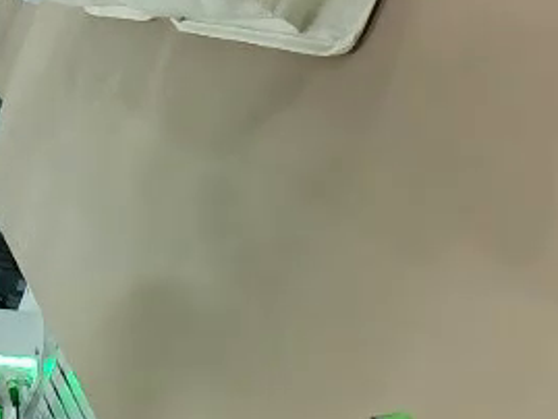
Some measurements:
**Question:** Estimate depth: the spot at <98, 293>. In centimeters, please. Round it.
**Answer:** ~64 cm

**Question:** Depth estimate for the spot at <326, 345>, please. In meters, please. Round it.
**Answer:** ~0.39 m

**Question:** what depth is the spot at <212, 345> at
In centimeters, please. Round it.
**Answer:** ~47 cm

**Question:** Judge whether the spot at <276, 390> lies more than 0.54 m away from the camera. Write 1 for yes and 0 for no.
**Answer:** 0

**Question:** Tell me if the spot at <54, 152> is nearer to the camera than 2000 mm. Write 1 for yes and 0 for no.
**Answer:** 1

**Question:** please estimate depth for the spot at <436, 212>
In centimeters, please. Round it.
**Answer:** ~35 cm

